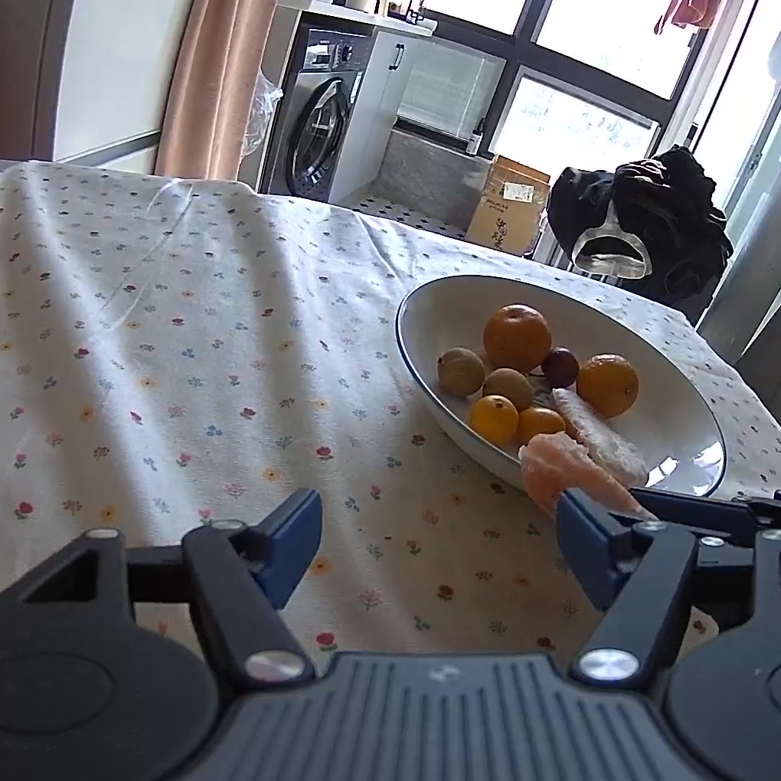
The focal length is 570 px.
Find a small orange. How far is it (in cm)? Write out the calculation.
Pixel: (607, 383)
Edge pixels: (584, 361), (633, 405)
Span in pixels = √((633 - 584)² + (405 - 361)²) = 66 px
Actual span ≈ 4.0 cm
Distance = focal length × actual span / span in pixels = 570 × 4.0 / 66 = 34.5 cm
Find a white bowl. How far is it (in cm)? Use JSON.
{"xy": [671, 425], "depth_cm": 34.0}
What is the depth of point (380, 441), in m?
0.27
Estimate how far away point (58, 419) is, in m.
0.20
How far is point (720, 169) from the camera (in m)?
1.65
